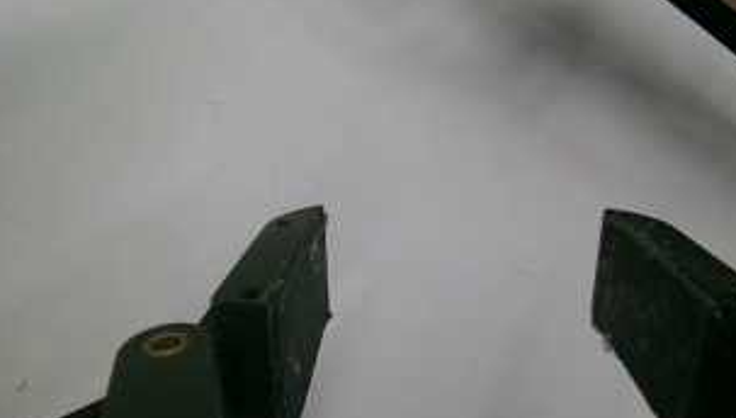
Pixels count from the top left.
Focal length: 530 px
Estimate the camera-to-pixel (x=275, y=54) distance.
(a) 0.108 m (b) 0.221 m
(b) 0.221 m
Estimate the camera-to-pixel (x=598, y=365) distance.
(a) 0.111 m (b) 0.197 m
(b) 0.197 m
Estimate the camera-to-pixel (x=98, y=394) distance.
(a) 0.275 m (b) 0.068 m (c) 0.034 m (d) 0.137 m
(d) 0.137 m
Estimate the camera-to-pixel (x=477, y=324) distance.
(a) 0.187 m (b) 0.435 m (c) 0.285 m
(a) 0.187 m
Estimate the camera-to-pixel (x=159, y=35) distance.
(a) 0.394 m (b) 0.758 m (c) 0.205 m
(c) 0.205 m
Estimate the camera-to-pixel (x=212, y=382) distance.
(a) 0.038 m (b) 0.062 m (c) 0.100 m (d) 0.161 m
(b) 0.062 m
